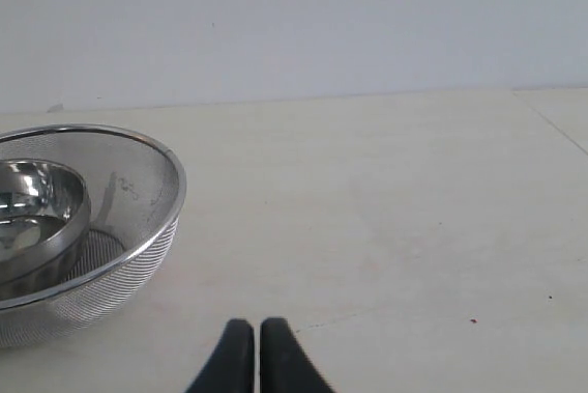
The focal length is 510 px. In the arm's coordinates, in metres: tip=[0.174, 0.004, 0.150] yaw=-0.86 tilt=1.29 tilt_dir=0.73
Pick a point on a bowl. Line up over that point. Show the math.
Bowl: at (10, 220)
Where the gripper would land: below the picture
Gap right in the picture ≈ -0.196 m
Gap up in the picture ≈ 0.241 m
Picture right, in the arm's axes = (cos(yaw), sin(yaw)) = (cos(-0.86), sin(-0.86)) = (0.652, -0.758)
Picture up, in the arm's axes = (-sin(yaw), cos(yaw)) = (0.758, 0.652)
Move = gap right * picture right + gap up * picture up = -0.196 * (0.652, -0.758) + 0.241 * (0.758, 0.652) = (0.055, 0.306) m
Target = tip + move = (0.174, 0.004) + (0.055, 0.306) = (0.229, 0.310) m
Distance to move = sqrt(0.055^2 + 0.306^2) = 0.311 m
Lined up already (within 0.02 m)? 0.311 >= 0.02, so no
